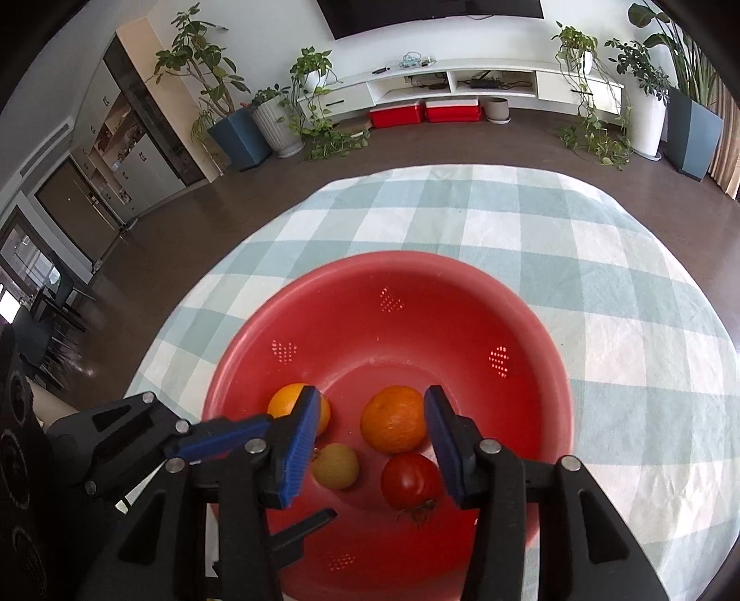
<question>i need the depth for point (552,461)
(in m) Return JSON.</question>
<answer>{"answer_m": 0.08}</answer>
<question>Using depth, how far is point (319,237) from point (311,95)? (in m) Return JSON.</question>
<answer>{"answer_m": 1.76}</answer>
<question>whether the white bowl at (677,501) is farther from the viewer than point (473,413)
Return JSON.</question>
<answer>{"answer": null}</answer>
<question>Check whether the camera can see a red bowl. Return JSON.</question>
<answer>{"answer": true}</answer>
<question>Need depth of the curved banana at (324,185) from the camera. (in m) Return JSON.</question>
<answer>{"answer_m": null}</answer>
